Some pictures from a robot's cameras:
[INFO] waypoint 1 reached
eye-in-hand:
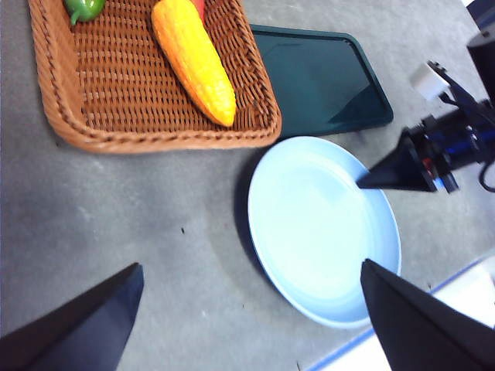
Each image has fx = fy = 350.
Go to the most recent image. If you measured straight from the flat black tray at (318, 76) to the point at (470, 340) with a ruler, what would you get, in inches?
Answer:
18.2 inches.
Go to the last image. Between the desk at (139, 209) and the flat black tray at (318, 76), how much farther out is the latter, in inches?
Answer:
7.4 inches.
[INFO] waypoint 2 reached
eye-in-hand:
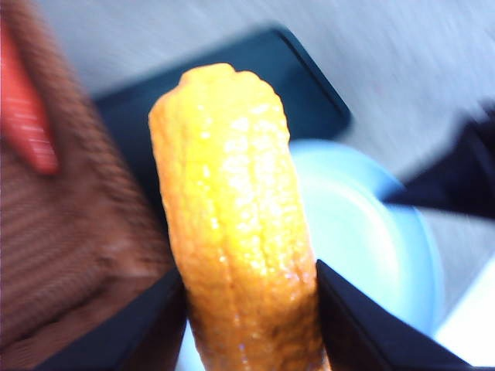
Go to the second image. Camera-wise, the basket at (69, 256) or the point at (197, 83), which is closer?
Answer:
The point at (197, 83).
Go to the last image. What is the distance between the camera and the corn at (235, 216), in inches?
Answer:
3.5 inches.
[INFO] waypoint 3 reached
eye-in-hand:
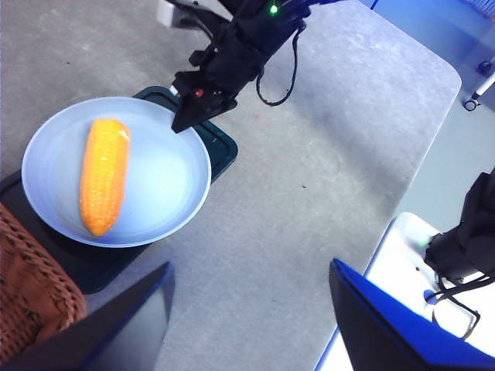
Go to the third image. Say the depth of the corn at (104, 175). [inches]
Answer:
15.1 inches.
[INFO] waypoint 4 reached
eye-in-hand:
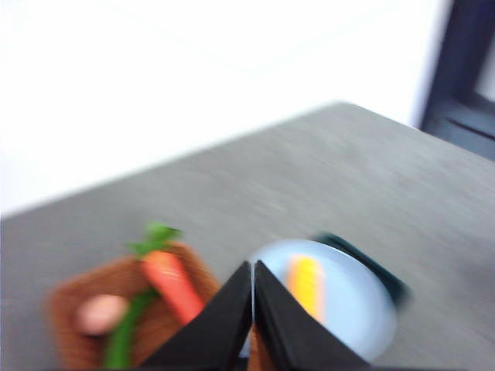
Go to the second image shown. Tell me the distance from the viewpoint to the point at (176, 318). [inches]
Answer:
4.1 inches.
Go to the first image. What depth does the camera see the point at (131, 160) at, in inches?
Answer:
12.5 inches.
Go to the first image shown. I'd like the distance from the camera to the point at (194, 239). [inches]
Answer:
12.6 inches.
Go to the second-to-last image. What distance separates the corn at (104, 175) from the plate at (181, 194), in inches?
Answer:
3.7 inches.
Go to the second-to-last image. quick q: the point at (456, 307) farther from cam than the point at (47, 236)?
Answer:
Yes.
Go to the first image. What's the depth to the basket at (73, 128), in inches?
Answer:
9.4 inches.
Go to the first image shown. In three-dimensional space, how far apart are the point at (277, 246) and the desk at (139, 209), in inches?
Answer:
5.5 inches.
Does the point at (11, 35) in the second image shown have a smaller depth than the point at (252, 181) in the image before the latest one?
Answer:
Yes.
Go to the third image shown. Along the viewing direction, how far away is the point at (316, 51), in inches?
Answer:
26.6 inches.
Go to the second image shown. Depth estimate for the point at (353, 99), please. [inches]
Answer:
17.7 inches.
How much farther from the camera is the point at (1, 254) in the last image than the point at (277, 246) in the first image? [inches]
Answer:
8.7 inches.
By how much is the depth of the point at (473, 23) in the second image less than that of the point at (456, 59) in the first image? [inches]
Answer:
6.6 inches.
